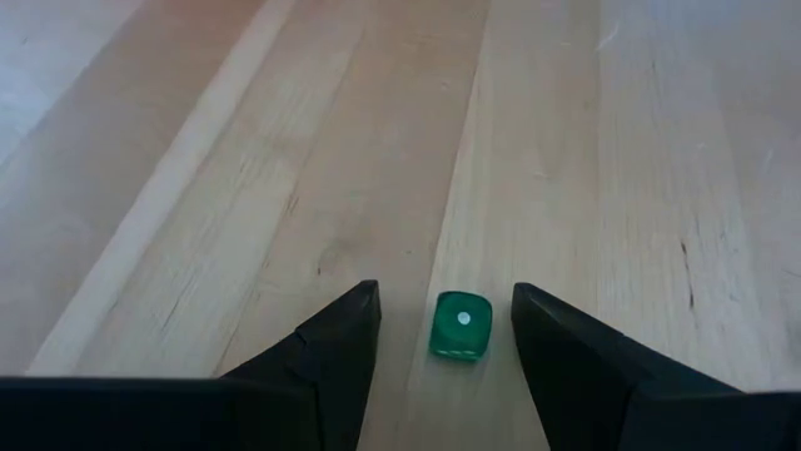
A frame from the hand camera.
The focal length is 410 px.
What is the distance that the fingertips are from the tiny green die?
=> 1 cm
